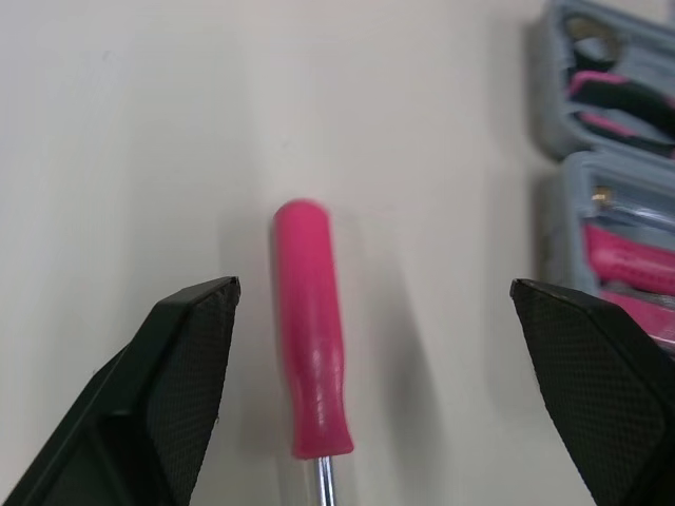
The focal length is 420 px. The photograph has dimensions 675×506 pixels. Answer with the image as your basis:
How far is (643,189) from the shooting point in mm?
196

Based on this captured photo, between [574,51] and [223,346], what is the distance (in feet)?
0.831

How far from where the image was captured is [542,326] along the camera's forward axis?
0.288 feet

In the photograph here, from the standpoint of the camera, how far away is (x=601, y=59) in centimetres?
23.5

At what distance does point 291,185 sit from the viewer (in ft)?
0.543

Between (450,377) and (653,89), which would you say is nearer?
(450,377)

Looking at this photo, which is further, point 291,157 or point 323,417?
point 291,157

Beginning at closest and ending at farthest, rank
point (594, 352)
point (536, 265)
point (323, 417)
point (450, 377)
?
point (594, 352)
point (323, 417)
point (450, 377)
point (536, 265)

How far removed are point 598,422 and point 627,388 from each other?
0.010m

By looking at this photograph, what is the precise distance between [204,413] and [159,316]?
20mm

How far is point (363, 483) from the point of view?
0.416ft

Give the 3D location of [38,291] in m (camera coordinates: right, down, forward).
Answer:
(-0.095, 0.012, 0.128)

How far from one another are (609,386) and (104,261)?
14.3cm

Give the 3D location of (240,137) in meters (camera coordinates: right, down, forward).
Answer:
(-0.042, -0.049, 0.171)

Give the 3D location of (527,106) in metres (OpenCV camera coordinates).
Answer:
(0.101, -0.080, 0.223)

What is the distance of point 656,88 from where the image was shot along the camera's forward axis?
252mm

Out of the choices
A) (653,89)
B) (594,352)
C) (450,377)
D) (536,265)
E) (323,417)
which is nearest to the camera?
(594,352)

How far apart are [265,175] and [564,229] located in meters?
0.126

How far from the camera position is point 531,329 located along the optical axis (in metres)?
0.093

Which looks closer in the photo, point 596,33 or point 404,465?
point 404,465

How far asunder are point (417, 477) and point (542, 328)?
0.239 feet

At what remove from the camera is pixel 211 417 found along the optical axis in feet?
0.258

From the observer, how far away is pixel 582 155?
194mm
